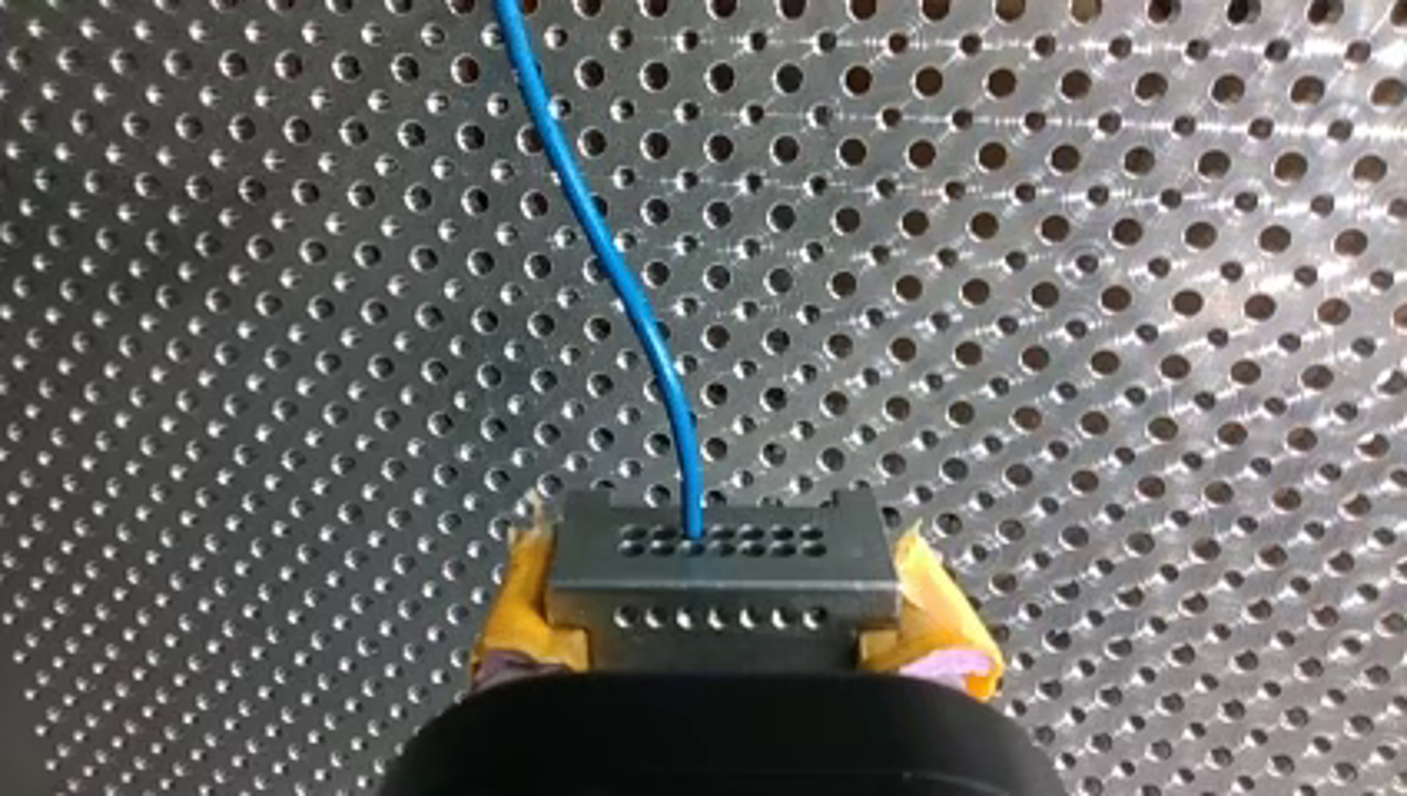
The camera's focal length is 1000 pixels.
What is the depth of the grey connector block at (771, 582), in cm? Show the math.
Physical span ~ 4.4 cm
Endpoints: (549, 582), (897, 582)
Span in the image = 897 - 549 = 348 px
Depth = focal length * physical span / span in the image = 1000 * 4.4 / 348 = 12.6 cm
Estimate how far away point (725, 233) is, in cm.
31.4
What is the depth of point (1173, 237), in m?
0.290
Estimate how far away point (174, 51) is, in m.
0.327
